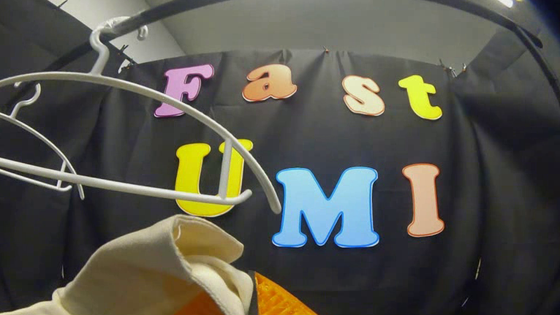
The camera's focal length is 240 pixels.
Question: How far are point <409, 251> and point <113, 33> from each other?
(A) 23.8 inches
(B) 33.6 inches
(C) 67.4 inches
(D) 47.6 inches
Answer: (B) 33.6 inches

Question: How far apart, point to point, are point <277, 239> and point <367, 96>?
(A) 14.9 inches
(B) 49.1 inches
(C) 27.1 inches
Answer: (C) 27.1 inches

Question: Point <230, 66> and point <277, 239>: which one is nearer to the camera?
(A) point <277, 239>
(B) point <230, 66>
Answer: (A) point <277, 239>

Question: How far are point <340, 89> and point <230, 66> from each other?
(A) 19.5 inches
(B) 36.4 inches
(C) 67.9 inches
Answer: (A) 19.5 inches

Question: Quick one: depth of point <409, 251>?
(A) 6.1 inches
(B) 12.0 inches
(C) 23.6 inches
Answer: (C) 23.6 inches

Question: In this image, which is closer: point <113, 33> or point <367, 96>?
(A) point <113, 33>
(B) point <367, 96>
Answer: (A) point <113, 33>

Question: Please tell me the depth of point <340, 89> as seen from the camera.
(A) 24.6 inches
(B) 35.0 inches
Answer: (B) 35.0 inches

